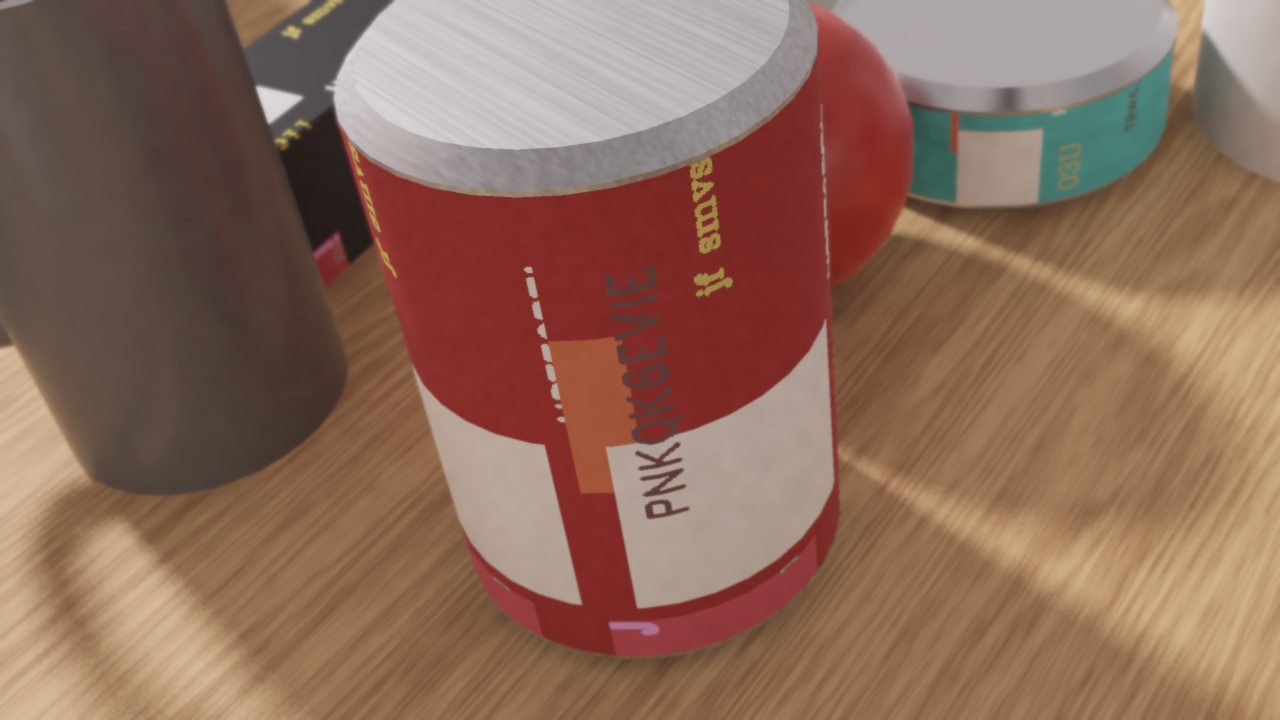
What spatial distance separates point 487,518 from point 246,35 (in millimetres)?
282

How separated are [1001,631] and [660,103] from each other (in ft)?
0.40

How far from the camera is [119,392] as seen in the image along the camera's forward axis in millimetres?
291

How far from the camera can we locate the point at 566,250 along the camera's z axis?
197 mm

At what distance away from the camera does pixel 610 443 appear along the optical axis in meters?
0.22

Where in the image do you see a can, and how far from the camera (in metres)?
(1024,93), 0.326 metres

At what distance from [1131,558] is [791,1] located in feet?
0.41

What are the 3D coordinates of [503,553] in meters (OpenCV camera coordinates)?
(-0.024, 0.034, 0.251)

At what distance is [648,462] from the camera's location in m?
0.23

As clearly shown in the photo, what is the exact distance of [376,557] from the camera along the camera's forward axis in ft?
0.95

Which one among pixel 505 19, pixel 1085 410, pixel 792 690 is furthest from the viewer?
pixel 1085 410

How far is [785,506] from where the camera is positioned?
0.807ft

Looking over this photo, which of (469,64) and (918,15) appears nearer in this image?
(469,64)

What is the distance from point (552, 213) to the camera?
0.633 feet

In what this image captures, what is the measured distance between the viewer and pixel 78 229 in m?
0.27

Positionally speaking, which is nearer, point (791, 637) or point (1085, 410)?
point (791, 637)

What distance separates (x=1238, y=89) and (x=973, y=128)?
2.68 inches

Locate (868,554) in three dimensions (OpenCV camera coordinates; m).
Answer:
(0.044, 0.037, 0.274)
